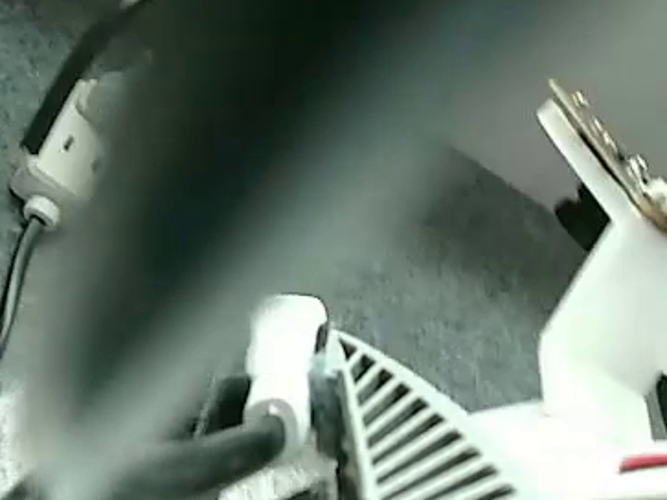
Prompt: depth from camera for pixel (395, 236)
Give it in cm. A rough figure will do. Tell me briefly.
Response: 45 cm.

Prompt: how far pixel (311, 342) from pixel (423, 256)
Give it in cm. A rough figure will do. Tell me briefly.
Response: It comes to 33 cm.

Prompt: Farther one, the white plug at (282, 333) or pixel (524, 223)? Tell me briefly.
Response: It's pixel (524, 223).

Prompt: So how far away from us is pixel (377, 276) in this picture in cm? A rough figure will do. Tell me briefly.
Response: About 42 cm from the camera.

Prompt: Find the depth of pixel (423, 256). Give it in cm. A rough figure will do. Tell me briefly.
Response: Estimated at 46 cm.

